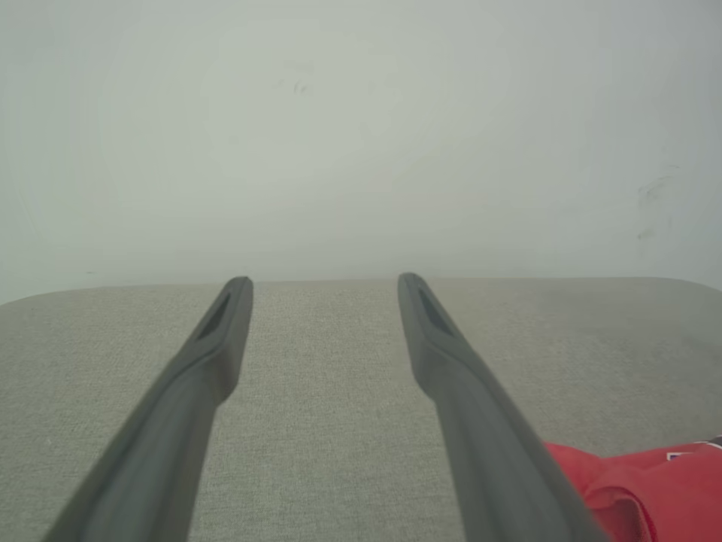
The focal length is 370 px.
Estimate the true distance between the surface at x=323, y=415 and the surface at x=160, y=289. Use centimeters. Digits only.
31

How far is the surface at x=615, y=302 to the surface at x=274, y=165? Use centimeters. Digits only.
55

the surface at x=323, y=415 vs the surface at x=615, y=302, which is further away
surface at x=615, y=302

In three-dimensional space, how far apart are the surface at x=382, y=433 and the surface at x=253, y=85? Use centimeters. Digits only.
52

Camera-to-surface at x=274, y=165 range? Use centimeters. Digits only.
61

